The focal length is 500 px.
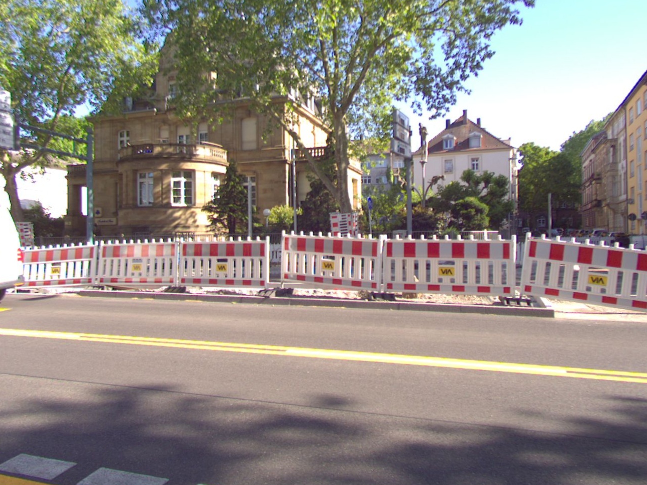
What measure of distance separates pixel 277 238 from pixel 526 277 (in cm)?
1417

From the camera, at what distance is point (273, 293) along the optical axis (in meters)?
12.3

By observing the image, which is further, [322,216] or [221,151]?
[221,151]

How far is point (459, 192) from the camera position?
97.7 feet

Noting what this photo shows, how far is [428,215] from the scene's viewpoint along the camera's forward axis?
2706cm

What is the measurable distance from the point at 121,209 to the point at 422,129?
2123 cm

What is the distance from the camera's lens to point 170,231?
105ft

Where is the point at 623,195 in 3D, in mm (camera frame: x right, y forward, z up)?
(34235, 58280, 5226)

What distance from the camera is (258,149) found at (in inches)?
1385

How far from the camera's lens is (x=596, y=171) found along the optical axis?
245 feet

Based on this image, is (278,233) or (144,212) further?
(144,212)

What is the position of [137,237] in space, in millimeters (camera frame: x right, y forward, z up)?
(-11600, 30811, 288)

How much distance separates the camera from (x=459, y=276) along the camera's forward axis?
2135 cm

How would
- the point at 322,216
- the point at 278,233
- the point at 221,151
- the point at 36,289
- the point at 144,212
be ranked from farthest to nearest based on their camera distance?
1. the point at 221,151
2. the point at 144,212
3. the point at 278,233
4. the point at 322,216
5. the point at 36,289

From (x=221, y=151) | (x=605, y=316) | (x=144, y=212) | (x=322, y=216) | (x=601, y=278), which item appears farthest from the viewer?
(x=221, y=151)

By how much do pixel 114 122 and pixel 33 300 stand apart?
32.4 m

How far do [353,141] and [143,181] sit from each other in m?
14.5

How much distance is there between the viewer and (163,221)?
106 feet

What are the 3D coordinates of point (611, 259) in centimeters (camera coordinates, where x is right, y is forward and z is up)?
(438, 781, -25)

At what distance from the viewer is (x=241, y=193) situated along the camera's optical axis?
2987cm

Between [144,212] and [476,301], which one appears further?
[144,212]

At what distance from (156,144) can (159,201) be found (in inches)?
140

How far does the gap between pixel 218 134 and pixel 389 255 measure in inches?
1168
